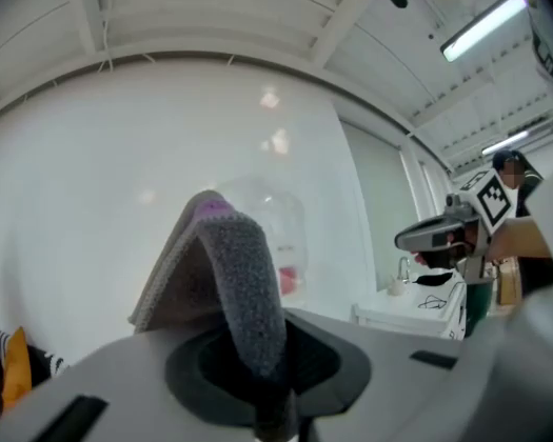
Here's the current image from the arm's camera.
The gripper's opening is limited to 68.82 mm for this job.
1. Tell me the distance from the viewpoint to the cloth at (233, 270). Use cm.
6cm
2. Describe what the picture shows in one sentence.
A gripper holds a folded grey cloth with a purple-pink patch in front of a large glossy white panel, with another gripper bearing a black-and-white marker, a sink area and a person off to the right.
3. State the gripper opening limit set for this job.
The gripper opening limit is 68.82 mm.
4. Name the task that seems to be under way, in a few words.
Wiping a whiteboard with a cloth.
